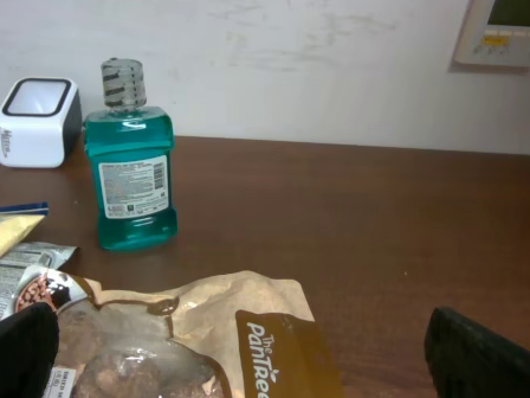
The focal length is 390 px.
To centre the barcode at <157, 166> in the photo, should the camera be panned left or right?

Left.

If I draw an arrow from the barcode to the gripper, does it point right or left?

Right.

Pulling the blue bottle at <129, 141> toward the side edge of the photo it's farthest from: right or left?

Right.

